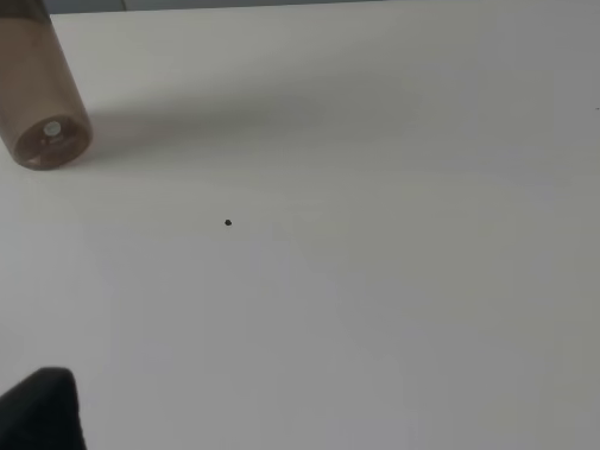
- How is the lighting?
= Dim and soft, with faint shadows.
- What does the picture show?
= A mostly bare white surface with a brownish cylindrical object at the upper left, a tiny dark speck near the middle, and a black shape at the lower left edge.
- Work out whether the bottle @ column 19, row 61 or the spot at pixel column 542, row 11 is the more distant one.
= spot at pixel column 542, row 11
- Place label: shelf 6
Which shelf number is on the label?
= Shelf 6
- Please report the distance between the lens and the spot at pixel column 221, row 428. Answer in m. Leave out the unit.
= 0.394
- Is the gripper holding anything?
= No, it doesn't appear to be holding anything.
